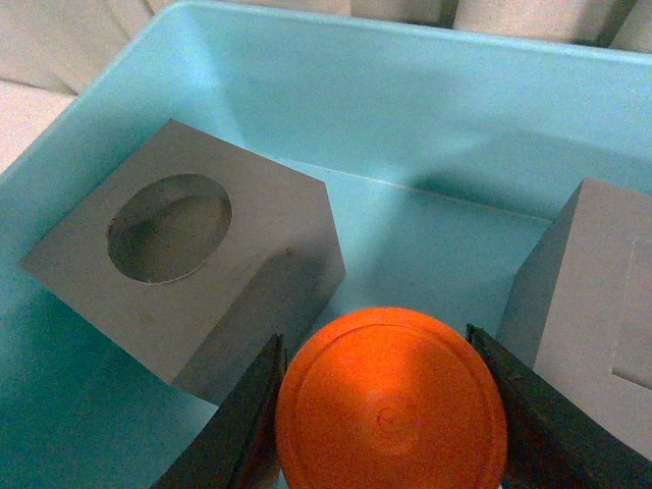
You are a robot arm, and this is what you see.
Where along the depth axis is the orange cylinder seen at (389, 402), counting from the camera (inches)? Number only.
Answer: 3.2
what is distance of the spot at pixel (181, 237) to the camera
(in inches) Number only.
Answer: 5.9
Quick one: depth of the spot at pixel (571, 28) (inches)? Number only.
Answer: 6.1
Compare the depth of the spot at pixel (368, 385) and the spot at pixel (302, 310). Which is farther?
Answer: spot at pixel (302, 310)
